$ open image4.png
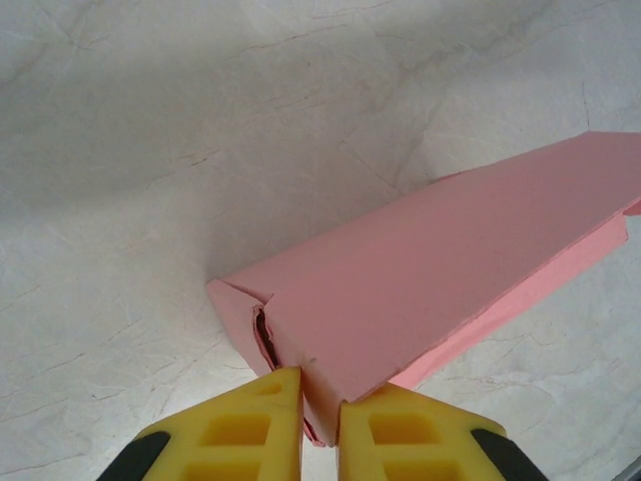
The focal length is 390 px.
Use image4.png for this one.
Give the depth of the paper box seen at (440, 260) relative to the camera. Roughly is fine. ~4 inches
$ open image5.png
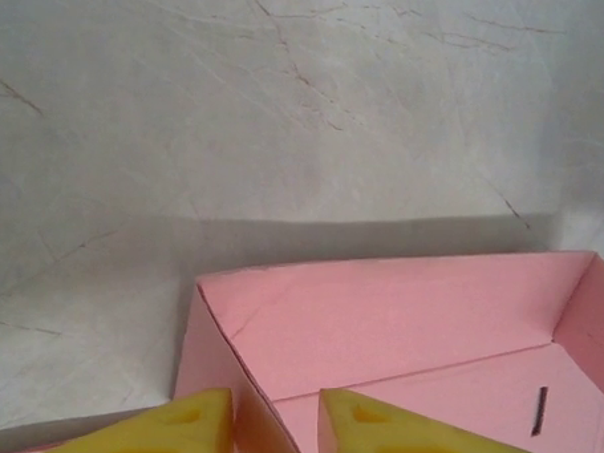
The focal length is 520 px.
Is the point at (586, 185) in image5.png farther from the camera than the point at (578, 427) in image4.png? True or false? false
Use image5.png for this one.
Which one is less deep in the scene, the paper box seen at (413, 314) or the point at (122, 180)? the point at (122, 180)
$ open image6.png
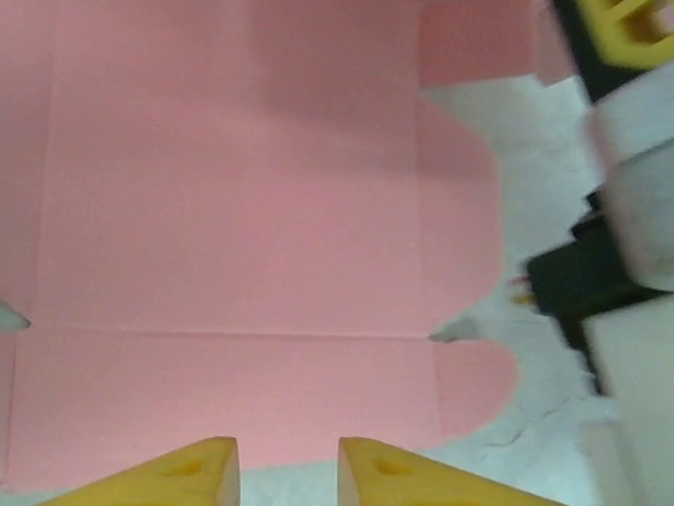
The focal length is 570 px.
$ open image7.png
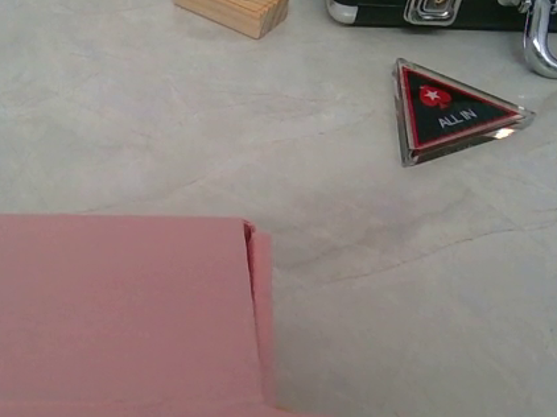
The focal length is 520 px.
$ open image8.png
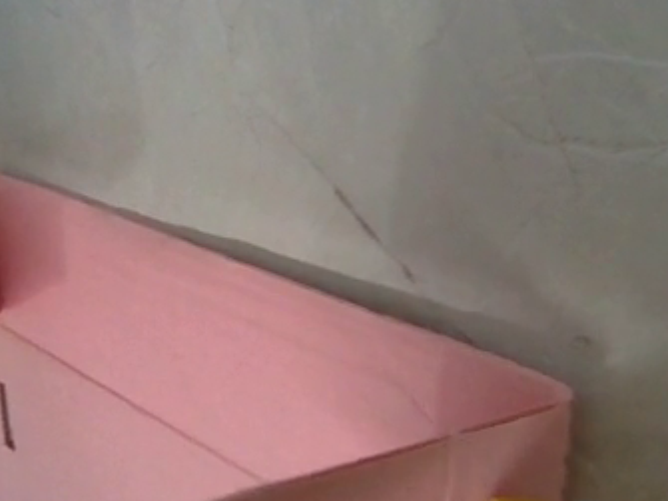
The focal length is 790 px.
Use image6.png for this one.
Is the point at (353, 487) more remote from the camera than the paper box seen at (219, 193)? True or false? false
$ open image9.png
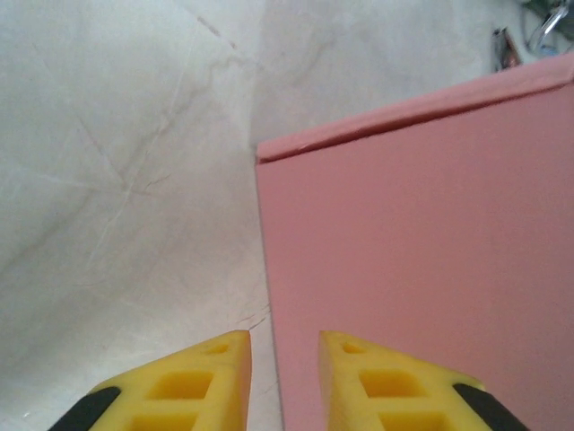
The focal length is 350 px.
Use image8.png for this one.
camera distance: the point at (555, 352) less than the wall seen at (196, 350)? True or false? true
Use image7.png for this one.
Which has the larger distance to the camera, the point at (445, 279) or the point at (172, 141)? the point at (172, 141)
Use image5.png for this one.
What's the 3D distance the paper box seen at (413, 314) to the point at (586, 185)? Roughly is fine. ~4 inches
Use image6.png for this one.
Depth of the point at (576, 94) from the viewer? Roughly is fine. ~13 inches
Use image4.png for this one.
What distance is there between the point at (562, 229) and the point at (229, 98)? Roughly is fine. ~6 inches
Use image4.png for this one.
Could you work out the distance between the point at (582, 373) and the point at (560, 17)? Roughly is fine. ~11 inches
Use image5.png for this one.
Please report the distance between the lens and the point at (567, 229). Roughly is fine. ~8 inches
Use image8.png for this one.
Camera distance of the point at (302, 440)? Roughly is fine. ~5 inches
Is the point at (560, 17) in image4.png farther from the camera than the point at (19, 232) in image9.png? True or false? true
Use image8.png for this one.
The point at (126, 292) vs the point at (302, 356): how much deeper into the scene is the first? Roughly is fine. ~1 inch
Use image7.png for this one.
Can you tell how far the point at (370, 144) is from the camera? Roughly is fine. ~9 inches
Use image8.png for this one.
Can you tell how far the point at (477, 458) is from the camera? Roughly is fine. ~4 inches
